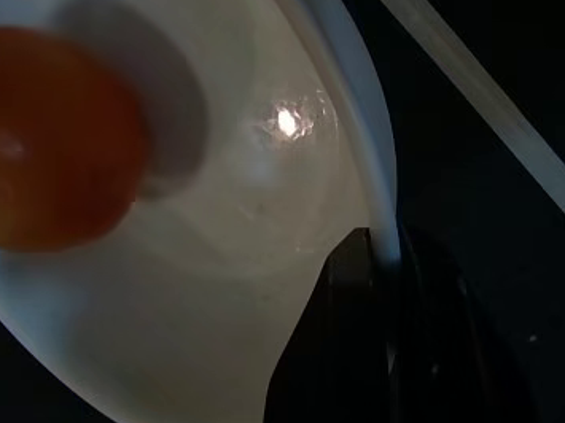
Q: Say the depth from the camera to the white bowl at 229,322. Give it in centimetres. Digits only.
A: 16.7
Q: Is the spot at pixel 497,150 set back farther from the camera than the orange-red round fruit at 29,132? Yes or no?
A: yes
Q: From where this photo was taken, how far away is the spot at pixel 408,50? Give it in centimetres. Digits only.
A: 31.9
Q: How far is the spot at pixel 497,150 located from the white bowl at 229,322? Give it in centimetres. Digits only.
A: 21.8
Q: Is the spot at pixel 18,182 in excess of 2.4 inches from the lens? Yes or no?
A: yes
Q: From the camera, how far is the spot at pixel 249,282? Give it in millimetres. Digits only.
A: 167
